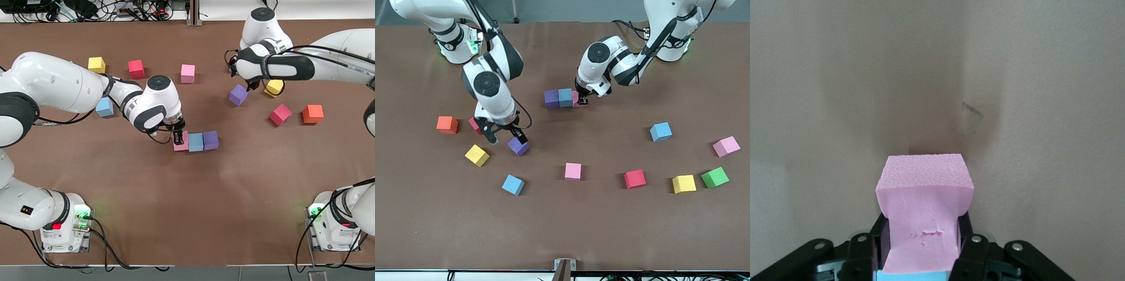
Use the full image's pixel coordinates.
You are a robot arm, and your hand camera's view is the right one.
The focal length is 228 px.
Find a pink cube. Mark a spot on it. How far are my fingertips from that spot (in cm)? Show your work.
Where the fingertips would meet: at (925, 228), depth ≈ 16.4 cm
Pink cube: at (924, 219), depth ≈ 14.3 cm
Ahead = object depth - fingertip depth = 14.3 - 16.4 = -2.1 cm
Right of the fingertips ≈ 0.1 cm
Down from the fingertips ≈ -1.4 cm
Total distance = √(ahead² + right² + down²) = √((-2.1)² + 0.1² + (-1.4)²) = 2.5 cm
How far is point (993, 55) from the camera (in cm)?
16.6
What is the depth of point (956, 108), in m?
0.180
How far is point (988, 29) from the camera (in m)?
0.161
